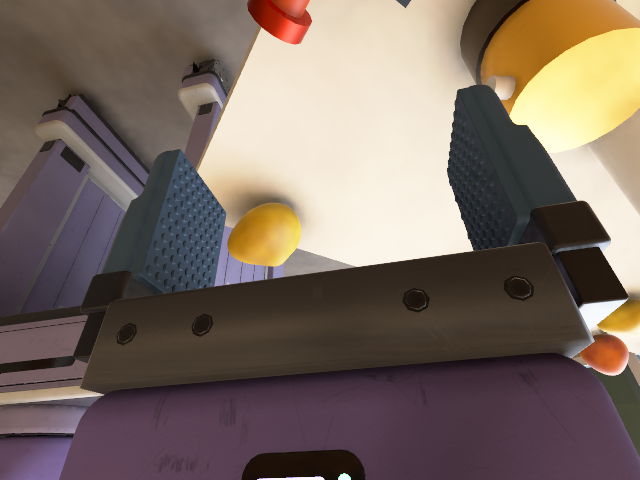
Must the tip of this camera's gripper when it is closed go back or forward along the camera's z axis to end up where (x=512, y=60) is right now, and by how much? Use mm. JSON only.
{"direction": "forward", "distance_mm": 116}

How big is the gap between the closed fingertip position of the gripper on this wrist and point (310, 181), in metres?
0.342

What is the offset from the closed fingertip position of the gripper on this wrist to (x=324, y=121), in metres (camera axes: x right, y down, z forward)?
(0.005, -0.107, 0.259)

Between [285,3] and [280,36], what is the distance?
0.019 m

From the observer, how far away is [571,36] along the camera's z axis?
213 millimetres

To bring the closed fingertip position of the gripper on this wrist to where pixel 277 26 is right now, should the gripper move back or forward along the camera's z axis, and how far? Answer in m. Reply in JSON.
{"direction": "forward", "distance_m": 0.097}

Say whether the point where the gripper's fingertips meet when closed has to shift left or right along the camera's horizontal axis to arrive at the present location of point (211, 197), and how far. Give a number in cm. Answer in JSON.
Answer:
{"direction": "left", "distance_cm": 4.5}

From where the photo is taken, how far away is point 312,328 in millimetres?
64

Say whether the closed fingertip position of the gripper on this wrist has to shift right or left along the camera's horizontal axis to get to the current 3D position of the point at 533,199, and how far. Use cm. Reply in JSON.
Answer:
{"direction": "right", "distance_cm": 4.8}

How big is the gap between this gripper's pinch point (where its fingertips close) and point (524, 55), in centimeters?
20.4

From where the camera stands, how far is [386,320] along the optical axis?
6.2 centimetres

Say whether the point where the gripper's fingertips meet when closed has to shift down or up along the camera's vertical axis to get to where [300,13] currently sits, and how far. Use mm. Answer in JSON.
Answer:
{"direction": "up", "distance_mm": 125}

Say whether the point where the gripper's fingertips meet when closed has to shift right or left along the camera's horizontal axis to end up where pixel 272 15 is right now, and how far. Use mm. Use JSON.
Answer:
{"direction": "left", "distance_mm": 32}

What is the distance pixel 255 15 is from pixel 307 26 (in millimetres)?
36

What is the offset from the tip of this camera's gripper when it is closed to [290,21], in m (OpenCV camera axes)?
(-0.020, -0.115, 0.095)

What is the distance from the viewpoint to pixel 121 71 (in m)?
1.053

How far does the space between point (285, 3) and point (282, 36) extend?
0.019 metres

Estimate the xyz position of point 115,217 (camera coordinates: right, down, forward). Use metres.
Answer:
(-0.735, -0.081, 1.209)

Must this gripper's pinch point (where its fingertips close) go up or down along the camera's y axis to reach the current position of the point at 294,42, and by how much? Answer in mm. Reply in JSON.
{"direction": "up", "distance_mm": 110}

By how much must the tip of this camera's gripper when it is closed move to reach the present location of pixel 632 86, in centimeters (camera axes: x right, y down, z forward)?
(21.5, -7.6, 10.4)
